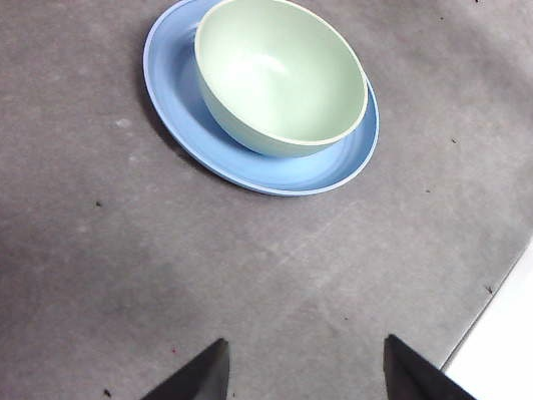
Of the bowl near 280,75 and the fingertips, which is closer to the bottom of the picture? the fingertips
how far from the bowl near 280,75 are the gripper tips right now 340 mm
